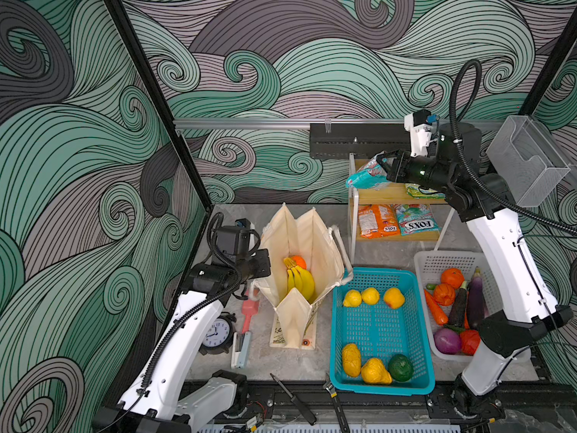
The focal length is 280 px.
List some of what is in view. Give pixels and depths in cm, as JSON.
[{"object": "cream floral tote bag", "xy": [308, 257], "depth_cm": 104.3}, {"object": "orange tangerine", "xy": [298, 260], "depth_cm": 98.2}, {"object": "orange Fox's candy bag", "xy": [374, 221], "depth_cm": 93.3}]
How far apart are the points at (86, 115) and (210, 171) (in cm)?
51.6
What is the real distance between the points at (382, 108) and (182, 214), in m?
0.834
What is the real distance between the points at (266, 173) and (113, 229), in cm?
58.1
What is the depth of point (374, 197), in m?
0.788
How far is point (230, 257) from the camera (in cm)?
54.9
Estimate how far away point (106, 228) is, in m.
0.713
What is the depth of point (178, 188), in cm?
104.9
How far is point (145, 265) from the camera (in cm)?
86.7
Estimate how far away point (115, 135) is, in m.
0.739
